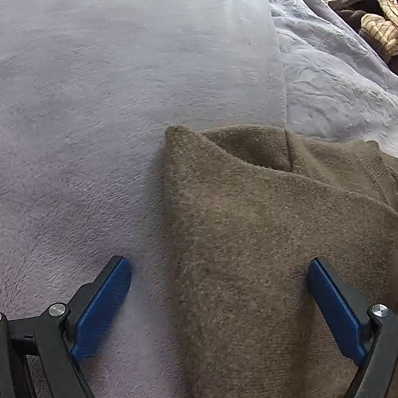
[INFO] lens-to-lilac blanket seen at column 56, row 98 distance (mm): 116
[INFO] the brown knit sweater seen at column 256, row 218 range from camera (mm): 123
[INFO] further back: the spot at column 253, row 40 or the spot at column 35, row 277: spot at column 253, row 40
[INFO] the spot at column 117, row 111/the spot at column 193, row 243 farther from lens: spot at column 117, row 111
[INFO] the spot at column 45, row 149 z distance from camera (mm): 105
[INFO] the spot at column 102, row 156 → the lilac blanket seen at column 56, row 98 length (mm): 49
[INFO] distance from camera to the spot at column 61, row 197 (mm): 102
